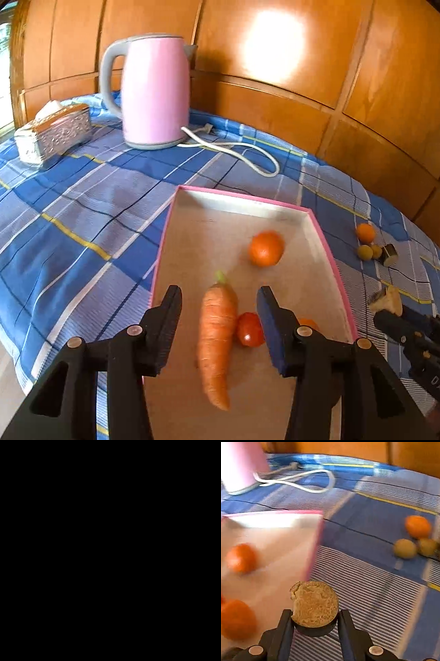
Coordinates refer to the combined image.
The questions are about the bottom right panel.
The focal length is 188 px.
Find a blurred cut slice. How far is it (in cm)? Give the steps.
Location: (315, 603)
Edge pixels: (292, 604), (338, 604)
Apparent span = 338 - 292 = 46 px
Actual span ≈ 2.8 cm
Depth = focal length × actual span / apparent span = 188 × 2.8 / 46 = 11.4 cm
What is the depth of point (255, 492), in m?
0.44
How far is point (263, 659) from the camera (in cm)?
7.4
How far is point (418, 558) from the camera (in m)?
0.22
